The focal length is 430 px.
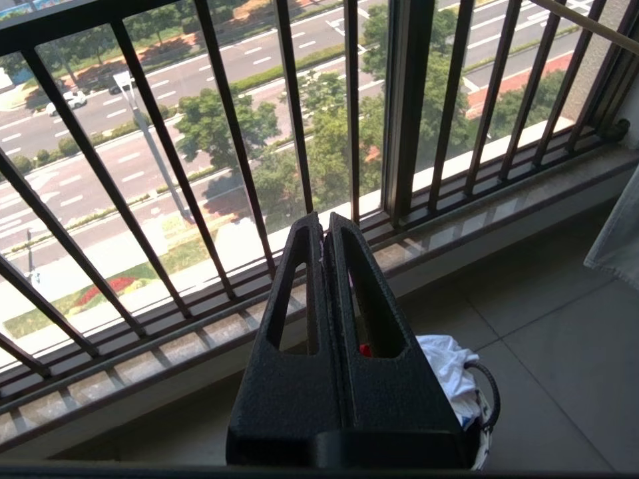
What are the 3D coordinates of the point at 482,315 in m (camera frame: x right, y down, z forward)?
(0.534, 0.252, 1.464)

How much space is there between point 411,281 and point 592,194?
72.6 centimetres

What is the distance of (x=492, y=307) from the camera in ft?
4.853

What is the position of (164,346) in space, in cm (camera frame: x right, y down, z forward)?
(-45.0, 31.2, 121.5)

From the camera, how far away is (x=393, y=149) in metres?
1.189

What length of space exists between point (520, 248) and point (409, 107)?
31.91 inches

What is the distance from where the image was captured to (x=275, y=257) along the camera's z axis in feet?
4.092

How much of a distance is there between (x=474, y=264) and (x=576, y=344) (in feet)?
1.275

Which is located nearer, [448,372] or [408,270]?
[448,372]

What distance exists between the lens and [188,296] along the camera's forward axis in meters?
1.237

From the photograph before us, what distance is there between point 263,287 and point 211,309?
0.527ft

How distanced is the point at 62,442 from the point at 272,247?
86.6 centimetres

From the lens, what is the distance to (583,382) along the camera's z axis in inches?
52.15

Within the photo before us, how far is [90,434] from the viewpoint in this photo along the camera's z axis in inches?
48.68

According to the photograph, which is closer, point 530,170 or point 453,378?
point 453,378

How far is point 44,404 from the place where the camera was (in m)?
1.124

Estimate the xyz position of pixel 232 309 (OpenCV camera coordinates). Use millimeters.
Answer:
(-253, 203, 1231)

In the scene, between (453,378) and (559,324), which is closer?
(453,378)

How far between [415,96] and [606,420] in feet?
3.433

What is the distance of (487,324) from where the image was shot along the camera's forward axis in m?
1.445

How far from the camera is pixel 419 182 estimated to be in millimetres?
1356
